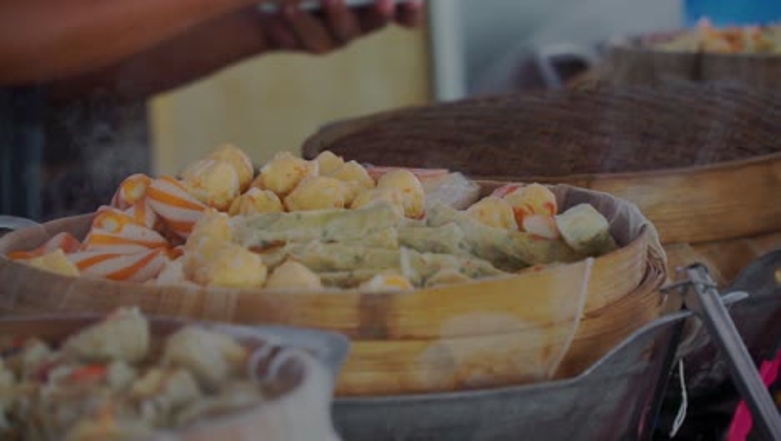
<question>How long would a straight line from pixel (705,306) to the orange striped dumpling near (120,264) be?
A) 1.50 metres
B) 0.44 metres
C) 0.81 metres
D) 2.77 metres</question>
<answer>B</answer>
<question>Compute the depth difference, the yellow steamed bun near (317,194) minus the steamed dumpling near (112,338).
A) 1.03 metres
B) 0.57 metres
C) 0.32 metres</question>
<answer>C</answer>
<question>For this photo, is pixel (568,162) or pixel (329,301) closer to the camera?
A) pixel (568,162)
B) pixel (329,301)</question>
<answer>B</answer>
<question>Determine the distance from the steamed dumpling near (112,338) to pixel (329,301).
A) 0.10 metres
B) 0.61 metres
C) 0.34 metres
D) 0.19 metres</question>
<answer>D</answer>
